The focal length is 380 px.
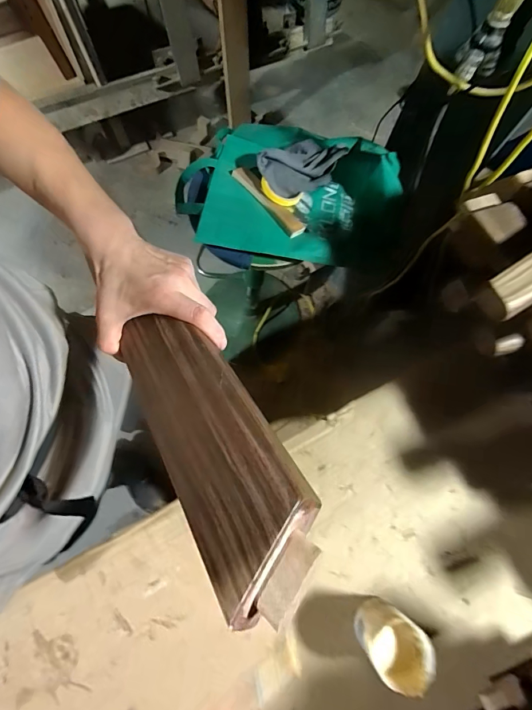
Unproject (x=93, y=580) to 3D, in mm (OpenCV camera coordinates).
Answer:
(-231, 276, 539)

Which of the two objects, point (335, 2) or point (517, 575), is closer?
point (517, 575)

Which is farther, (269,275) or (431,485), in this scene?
(269,275)

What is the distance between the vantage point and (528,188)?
1.650ft

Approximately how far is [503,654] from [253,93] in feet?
7.047

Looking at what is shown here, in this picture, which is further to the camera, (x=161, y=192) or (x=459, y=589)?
(x=161, y=192)

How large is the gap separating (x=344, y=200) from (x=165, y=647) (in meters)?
0.749

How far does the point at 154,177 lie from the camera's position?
161.3cm

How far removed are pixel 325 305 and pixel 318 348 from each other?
189 mm

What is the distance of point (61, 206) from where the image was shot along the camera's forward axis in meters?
0.346

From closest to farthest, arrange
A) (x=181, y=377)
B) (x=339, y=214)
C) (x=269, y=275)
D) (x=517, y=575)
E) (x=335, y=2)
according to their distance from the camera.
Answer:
(x=181, y=377) < (x=517, y=575) < (x=339, y=214) < (x=269, y=275) < (x=335, y=2)

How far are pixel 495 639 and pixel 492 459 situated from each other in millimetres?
212

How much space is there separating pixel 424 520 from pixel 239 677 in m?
0.303

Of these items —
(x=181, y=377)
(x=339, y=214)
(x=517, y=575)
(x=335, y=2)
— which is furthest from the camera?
(x=335, y=2)

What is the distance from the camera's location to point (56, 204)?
349 mm

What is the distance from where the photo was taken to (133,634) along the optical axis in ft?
1.753

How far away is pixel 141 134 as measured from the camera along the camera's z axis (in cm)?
175.8

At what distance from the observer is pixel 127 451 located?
1281mm

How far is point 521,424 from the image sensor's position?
1.933 ft

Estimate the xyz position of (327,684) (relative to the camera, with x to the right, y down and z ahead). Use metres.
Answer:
(0.067, 0.378, 0.545)

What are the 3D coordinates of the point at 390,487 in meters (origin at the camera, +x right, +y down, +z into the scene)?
(0.169, 0.168, 0.591)

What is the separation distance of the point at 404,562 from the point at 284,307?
3.405 feet

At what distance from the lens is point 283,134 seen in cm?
75.8
